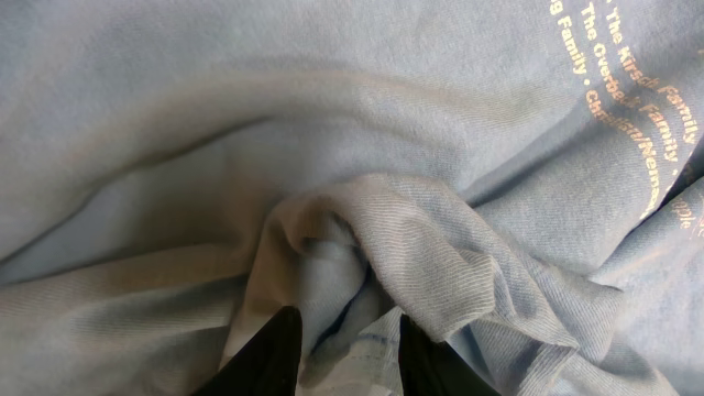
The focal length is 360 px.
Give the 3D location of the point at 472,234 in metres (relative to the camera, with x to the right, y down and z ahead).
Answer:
(0.035, 0.010, 0.104)

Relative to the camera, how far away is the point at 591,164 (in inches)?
4.69

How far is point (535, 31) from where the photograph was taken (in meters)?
0.123

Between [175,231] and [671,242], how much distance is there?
174mm

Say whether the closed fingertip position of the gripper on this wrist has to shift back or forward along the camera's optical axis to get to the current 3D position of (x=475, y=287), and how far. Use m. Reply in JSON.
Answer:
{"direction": "back", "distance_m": 0.019}

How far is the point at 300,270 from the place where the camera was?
97 millimetres

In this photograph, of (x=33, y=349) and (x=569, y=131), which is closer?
(x=33, y=349)

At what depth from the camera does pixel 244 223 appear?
4.26 inches

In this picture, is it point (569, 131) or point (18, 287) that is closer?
point (18, 287)

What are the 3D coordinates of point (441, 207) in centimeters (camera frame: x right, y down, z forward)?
(2.6, 0.2, 10.6)

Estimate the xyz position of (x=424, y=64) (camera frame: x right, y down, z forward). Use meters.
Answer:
(0.024, -0.045, 0.120)

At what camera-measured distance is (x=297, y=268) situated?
97 millimetres

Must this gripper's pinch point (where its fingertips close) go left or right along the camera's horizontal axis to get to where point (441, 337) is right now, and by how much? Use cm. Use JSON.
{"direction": "right", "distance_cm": 1.9}

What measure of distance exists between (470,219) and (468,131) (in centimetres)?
3.2

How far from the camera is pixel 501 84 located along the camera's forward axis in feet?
0.408

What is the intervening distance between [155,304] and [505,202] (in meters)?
0.116

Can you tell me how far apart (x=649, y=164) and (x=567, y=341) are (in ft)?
0.213

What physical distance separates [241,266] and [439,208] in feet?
0.201

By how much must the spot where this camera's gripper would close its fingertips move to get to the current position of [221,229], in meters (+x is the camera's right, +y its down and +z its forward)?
(-0.039, -0.024, 0.014)

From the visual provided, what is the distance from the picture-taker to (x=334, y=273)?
0.098 metres

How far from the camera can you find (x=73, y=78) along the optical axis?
9.6 cm

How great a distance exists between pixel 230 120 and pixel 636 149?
13.0cm

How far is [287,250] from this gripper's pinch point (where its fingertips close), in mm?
26

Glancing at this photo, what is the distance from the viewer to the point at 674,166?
118 mm
